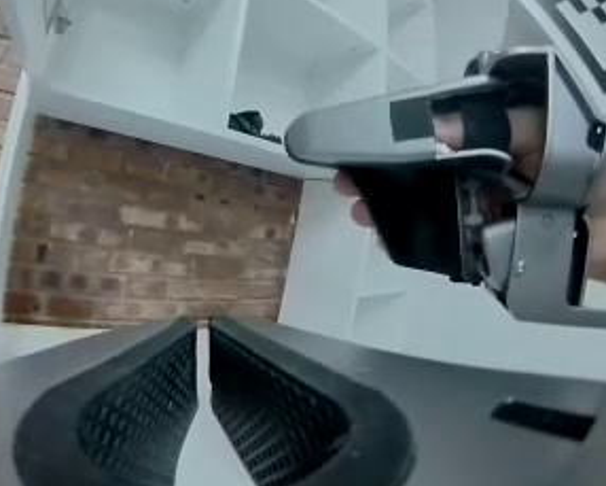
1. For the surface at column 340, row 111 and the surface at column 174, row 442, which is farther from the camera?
surface at column 340, row 111
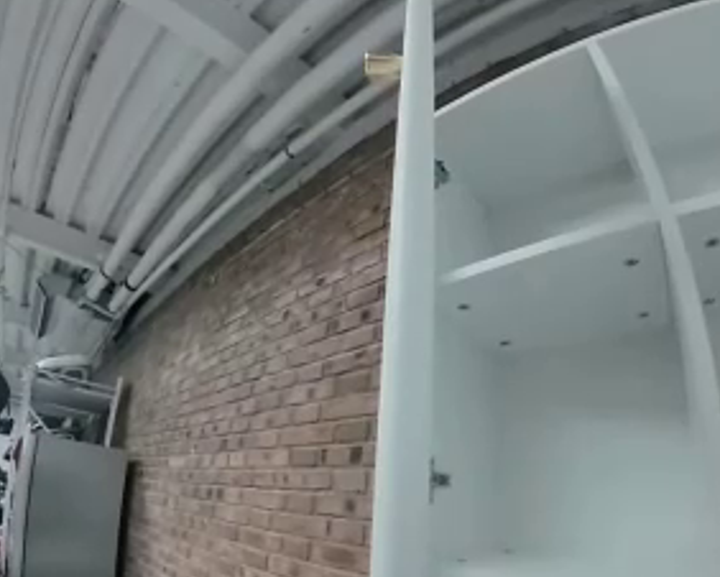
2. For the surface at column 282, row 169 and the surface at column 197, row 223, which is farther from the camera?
surface at column 197, row 223
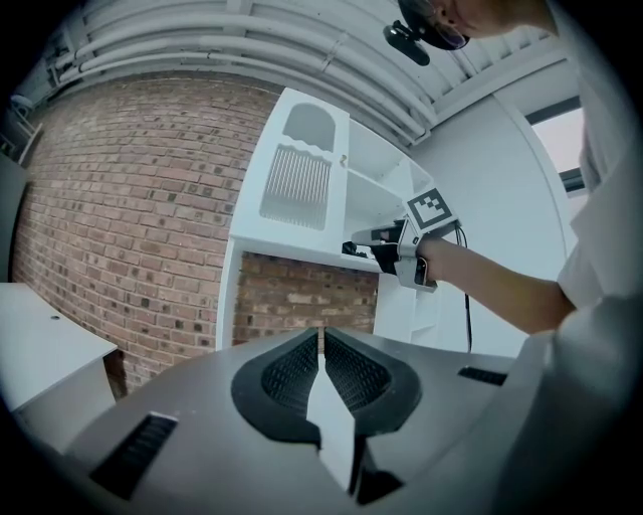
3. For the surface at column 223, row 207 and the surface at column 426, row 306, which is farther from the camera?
surface at column 426, row 306
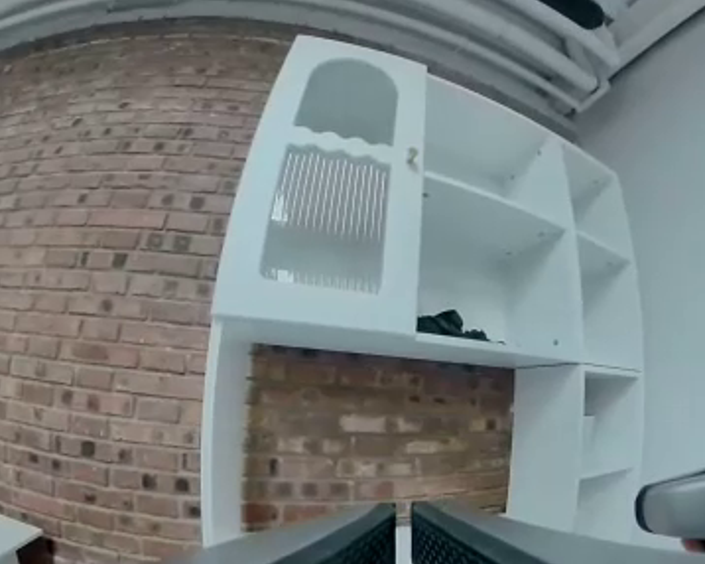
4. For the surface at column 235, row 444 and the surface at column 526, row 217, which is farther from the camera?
surface at column 526, row 217
